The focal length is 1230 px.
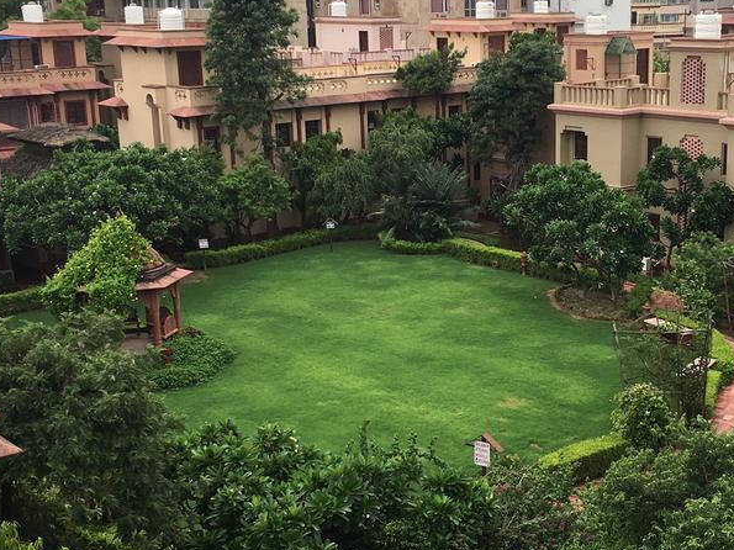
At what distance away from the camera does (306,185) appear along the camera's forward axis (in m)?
42.1

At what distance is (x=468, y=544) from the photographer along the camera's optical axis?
50.9 feet

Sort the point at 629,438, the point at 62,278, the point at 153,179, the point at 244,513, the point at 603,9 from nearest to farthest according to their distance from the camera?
the point at 244,513, the point at 629,438, the point at 62,278, the point at 153,179, the point at 603,9

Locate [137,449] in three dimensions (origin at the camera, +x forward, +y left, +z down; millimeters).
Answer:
(15110, 2753, 2110)

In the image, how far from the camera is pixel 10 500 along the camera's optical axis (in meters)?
15.1

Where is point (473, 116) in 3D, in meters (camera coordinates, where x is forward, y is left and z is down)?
(43.29, -3.73, -5.54)

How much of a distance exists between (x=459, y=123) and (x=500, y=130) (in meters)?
1.91

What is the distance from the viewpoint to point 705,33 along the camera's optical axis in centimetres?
3685

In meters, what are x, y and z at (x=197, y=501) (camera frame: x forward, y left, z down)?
(15.04, 2.03, 2.74)

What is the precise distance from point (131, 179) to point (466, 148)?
46.2ft

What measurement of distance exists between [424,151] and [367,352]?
1303 centimetres

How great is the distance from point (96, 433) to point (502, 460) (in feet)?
19.6

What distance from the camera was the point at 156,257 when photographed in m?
30.9

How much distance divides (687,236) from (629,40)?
1285cm

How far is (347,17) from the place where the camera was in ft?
194

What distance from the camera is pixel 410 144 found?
134 ft

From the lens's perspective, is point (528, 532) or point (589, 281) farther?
point (589, 281)

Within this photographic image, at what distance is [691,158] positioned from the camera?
35.5 meters

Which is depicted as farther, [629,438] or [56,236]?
[56,236]

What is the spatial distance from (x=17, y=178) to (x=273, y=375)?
13.3 m

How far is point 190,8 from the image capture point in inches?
2644

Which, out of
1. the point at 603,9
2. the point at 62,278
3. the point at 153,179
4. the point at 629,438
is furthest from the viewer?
the point at 603,9
